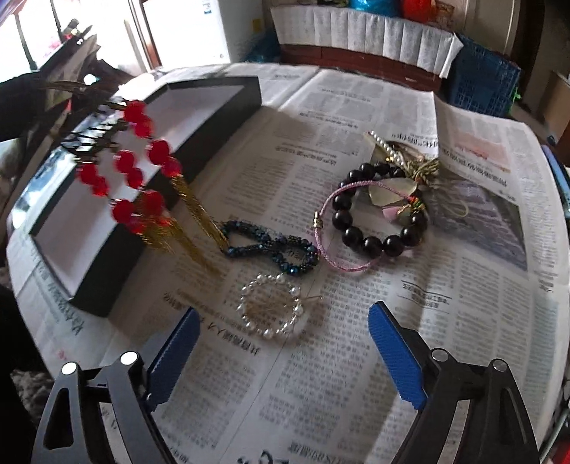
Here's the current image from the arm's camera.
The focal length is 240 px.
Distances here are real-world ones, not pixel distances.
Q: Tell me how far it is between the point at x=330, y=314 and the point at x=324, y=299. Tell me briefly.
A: Looks like 0.010 m.
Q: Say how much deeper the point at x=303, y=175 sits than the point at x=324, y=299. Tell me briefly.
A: I'd say 0.055 m.
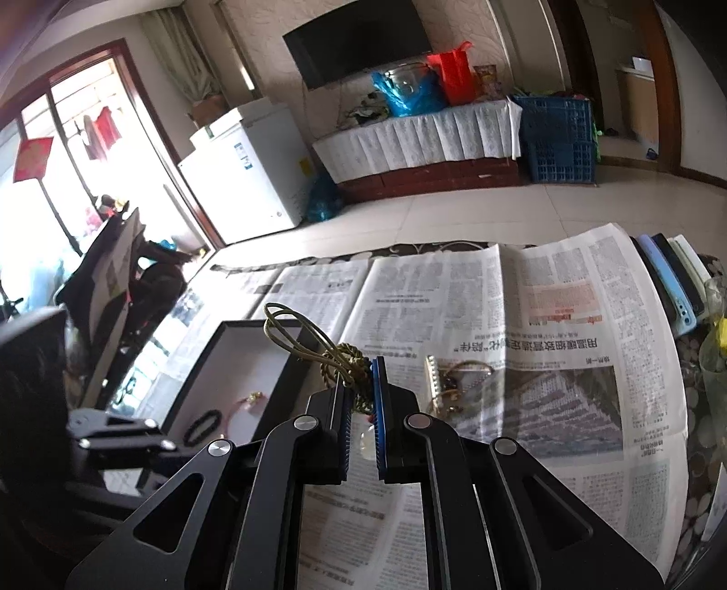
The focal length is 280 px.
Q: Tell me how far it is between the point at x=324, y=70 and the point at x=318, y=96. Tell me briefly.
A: Looks like 0.221 m.
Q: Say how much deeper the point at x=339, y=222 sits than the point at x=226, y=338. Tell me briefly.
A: I'd say 1.273 m.
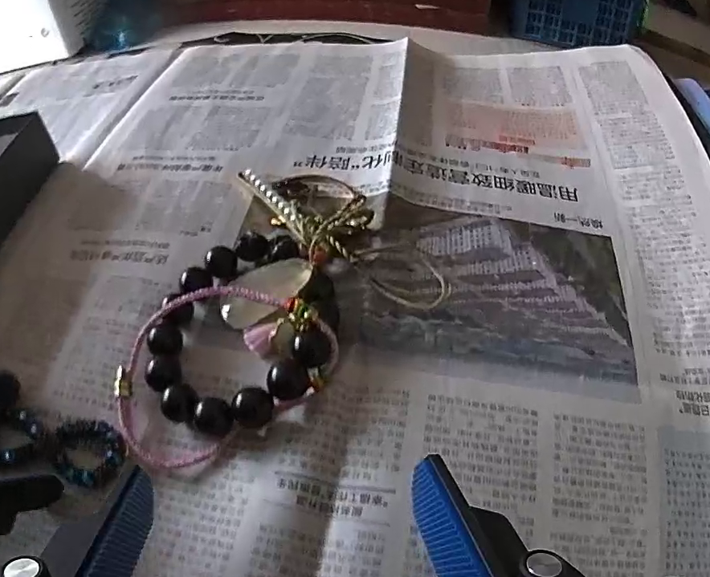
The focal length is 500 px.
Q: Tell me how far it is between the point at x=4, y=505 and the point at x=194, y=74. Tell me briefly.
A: Looks like 0.321 m.
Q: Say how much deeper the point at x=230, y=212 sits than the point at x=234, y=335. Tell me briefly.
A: I'd say 0.046 m.
